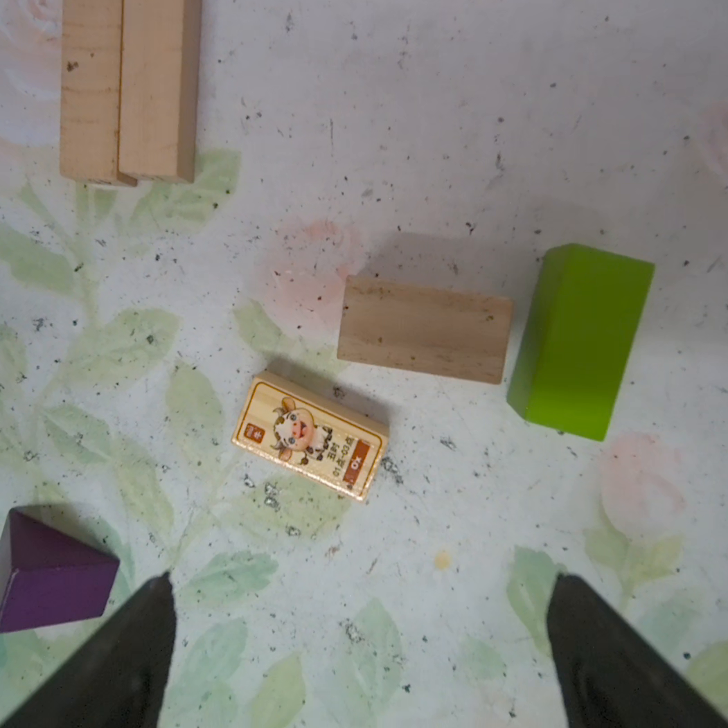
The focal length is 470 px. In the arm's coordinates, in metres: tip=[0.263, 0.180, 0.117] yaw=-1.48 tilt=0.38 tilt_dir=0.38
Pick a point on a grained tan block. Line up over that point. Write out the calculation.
Grained tan block: at (414, 328)
Where the gripper would land: (384, 447)
Gap right in the picture ≈ 0.012 m
Gap up in the picture ≈ 0.046 m
Picture right, in the arm's axes = (cos(yaw), sin(yaw)) = (cos(-1.48), sin(-1.48)) = (0.091, -0.996)
Picture up, in the arm's axes = (-sin(yaw), cos(yaw)) = (0.996, 0.091)
Move = gap right · picture right + gap up · picture up = 0.012 · (0.091, -0.996) + 0.046 · (0.996, 0.091) = (0.047, -0.008) m
Goal = tip + move = (0.263, 0.180) + (0.047, -0.008) = (0.310, 0.172) m
Length of the move = √(0.047² + (-0.008)²) = 0.048 m
Lined up before moving (within 0.02 m)? 0.048 ≥ 0.02, so no
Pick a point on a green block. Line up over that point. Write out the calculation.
Green block: at (590, 294)
Where the gripper would land: (384, 447)
Gap right in the picture ≈ 0.071 m
Gap up in the picture ≈ 0.057 m
Picture right, in the arm's axes = (cos(yaw), sin(yaw)) = (cos(-1.48), sin(-1.48)) = (0.091, -0.996)
Picture up, in the arm's axes = (-sin(yaw), cos(yaw)) = (0.996, 0.091)
Move = gap right · picture right + gap up · picture up = 0.071 · (0.091, -0.996) + 0.057 · (0.996, 0.091) = (0.063, -0.066) m
Goal = tip + move = (0.263, 0.180) + (0.063, -0.066) = (0.326, 0.114) m
Length of the move = √(0.063² + (-0.066)²) = 0.091 m
Lined up before moving (within 0.02 m)? 0.091 ≥ 0.02, so no
